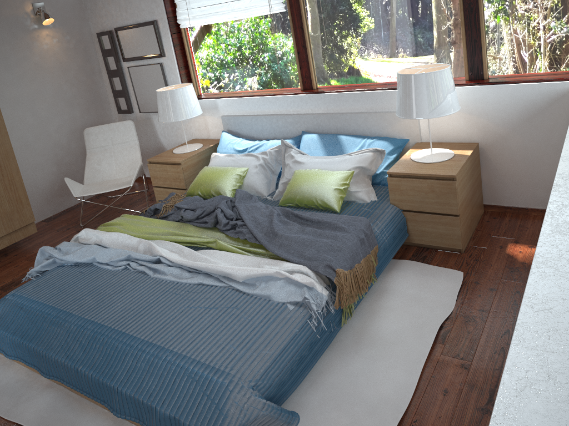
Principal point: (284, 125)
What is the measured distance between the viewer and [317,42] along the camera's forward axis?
3.95 meters

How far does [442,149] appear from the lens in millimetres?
3272

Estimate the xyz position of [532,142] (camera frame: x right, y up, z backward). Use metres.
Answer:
(1.61, -0.11, -3.14)

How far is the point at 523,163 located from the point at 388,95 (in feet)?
3.35

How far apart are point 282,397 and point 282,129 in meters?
2.46

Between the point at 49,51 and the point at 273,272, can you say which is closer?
the point at 273,272

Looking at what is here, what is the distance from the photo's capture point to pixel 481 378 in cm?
202

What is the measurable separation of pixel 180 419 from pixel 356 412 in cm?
69

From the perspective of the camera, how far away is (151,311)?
2373 millimetres

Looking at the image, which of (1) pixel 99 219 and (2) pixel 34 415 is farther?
(1) pixel 99 219

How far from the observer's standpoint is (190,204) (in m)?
3.30

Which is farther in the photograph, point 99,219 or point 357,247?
point 99,219

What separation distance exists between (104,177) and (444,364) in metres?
3.65

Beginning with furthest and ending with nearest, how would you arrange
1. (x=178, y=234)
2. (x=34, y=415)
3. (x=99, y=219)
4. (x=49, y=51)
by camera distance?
1. (x=49, y=51)
2. (x=99, y=219)
3. (x=178, y=234)
4. (x=34, y=415)

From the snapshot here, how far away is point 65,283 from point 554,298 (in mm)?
2594

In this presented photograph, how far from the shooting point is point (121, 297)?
255cm

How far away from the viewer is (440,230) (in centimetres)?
298

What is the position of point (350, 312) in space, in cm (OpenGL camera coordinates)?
(33, -93, -241)

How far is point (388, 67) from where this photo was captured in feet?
12.1

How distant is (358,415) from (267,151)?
7.04 feet

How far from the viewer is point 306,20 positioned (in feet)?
13.0

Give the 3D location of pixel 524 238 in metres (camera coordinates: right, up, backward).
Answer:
(1.48, -0.70, -3.00)

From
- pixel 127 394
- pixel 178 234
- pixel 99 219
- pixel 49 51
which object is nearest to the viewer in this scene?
pixel 127 394
